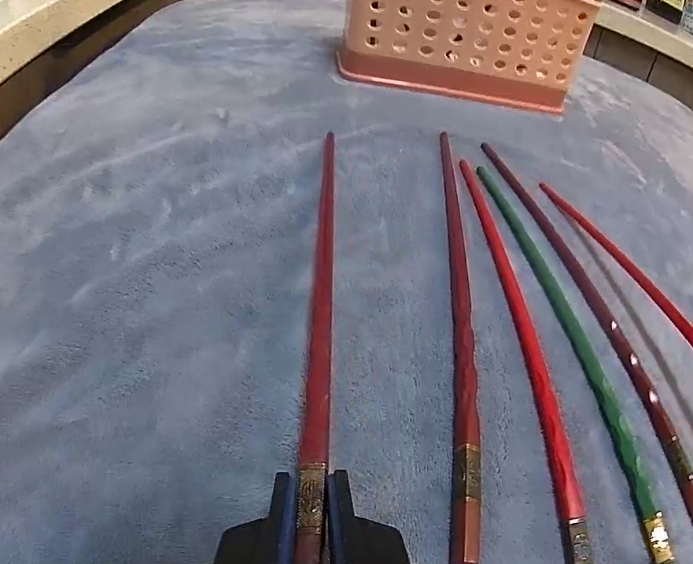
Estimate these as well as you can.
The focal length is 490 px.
(1) What distance separates the spot at pixel (x=507, y=109) from the camera in cm? No need to be exact. Tell me briefly.
Solution: Looks like 35 cm.
(2) What distance separates the spot at pixel (x=391, y=114) from the camera in cm? No need to be exact. Tell me briefly.
Solution: Looks like 30 cm.
(3) What distance separates the spot at pixel (x=281, y=128) from the camera in cm? No need to be exact. Tell me briefly.
Solution: Looks like 27 cm.
